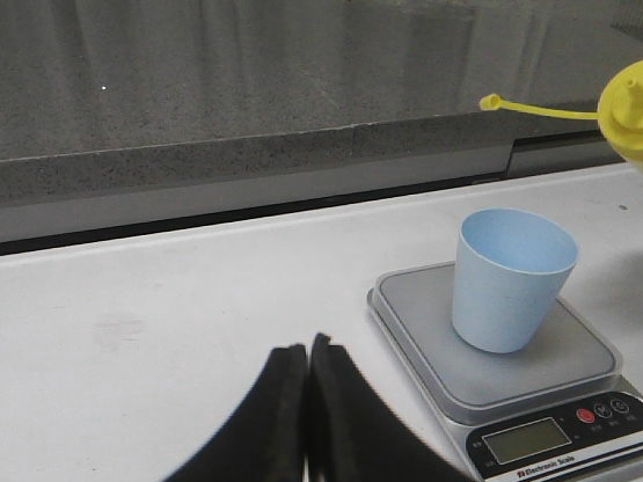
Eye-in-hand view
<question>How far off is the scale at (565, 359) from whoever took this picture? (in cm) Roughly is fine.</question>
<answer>41 centimetres or so.</answer>
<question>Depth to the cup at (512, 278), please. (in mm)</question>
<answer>I'd estimate 354 millimetres.</answer>
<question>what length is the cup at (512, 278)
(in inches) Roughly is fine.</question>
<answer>I'd put the cup at (512, 278) at 4 inches.</answer>
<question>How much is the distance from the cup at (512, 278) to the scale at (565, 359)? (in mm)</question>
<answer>I'd say 98 millimetres.</answer>
